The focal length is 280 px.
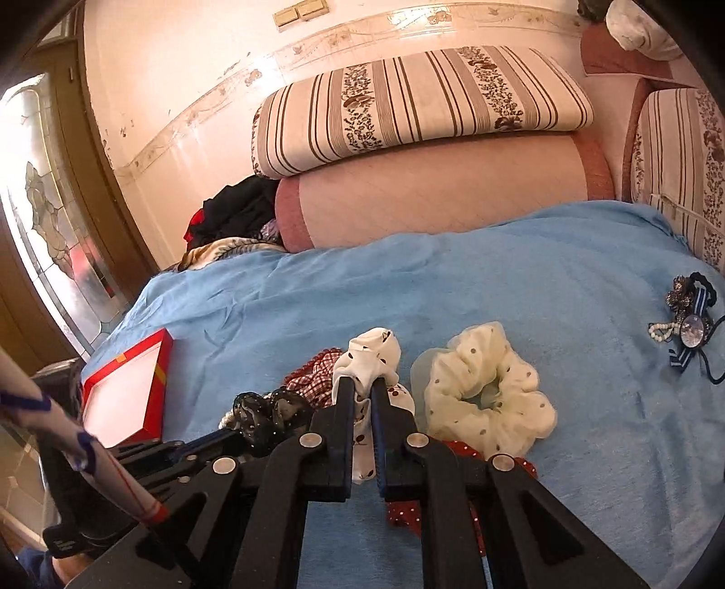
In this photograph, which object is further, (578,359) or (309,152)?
(309,152)

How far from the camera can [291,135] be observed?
476mm

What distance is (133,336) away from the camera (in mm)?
526

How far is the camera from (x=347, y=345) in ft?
1.017

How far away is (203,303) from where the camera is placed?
532 mm

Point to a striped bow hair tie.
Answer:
[689,326]

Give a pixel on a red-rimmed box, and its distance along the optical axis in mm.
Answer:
(154, 385), 306 mm

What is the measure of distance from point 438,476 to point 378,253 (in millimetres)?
445

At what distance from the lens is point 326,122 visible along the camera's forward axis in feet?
1.478

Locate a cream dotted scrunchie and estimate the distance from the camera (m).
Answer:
(485, 399), 0.197 m

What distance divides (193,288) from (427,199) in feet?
1.874

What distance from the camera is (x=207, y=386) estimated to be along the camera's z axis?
31.8 cm

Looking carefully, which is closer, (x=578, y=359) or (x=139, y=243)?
(x=578, y=359)

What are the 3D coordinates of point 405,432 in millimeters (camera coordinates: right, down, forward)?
(16, 39, 84)

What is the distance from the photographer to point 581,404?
6.48 inches

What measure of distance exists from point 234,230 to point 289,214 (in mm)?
206

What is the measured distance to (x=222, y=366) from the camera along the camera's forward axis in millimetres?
341

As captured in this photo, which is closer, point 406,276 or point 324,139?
point 406,276

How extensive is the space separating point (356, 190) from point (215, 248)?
42.3cm

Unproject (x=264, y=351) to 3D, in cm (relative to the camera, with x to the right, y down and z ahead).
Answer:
(-11.9, 4.9, 34.0)
